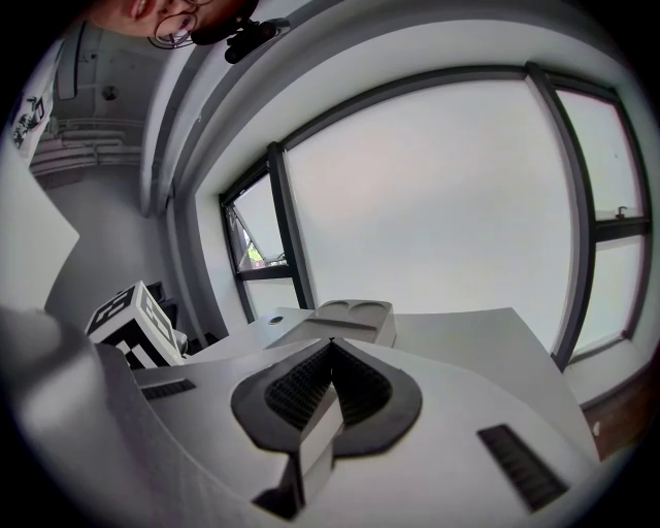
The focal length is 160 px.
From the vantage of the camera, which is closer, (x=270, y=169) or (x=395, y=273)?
(x=395, y=273)

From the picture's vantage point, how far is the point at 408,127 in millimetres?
565

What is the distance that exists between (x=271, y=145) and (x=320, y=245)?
763mm

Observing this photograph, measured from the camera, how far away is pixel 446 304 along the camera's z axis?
2.185 feet

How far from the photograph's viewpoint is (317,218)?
929 mm

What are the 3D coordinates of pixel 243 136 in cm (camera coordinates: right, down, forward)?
(-53.0, -74.9, 70.1)

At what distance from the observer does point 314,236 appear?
0.970m

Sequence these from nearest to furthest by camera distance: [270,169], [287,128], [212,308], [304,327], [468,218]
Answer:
[304,327] < [468,218] < [287,128] < [270,169] < [212,308]

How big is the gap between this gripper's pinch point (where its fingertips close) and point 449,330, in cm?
36.9

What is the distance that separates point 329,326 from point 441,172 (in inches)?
30.19

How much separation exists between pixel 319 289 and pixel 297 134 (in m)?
1.021

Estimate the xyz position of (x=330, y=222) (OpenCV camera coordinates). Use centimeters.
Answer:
(-1.5, -23.5, 89.0)

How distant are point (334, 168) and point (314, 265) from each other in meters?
0.607

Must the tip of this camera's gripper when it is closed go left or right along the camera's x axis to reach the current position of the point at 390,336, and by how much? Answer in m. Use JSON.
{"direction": "right", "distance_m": 0.132}

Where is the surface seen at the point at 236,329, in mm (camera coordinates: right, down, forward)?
(-983, 684, 1370)

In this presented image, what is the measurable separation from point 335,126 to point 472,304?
121.1cm

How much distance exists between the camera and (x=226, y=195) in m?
1.316

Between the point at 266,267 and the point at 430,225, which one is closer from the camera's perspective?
the point at 430,225

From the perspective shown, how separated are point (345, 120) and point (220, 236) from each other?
1458 millimetres

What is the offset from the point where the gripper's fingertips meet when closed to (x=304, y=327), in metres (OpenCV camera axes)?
(-0.058, 0.097, 0.234)

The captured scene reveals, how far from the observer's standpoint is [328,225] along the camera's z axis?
902 mm

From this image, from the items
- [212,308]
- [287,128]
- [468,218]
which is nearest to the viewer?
[468,218]

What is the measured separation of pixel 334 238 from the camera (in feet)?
2.952

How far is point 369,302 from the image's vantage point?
15.24 inches

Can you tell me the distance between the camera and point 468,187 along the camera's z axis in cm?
51.2

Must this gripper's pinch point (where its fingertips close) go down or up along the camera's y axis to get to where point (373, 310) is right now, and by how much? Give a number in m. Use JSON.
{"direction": "down", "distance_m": 0.058}
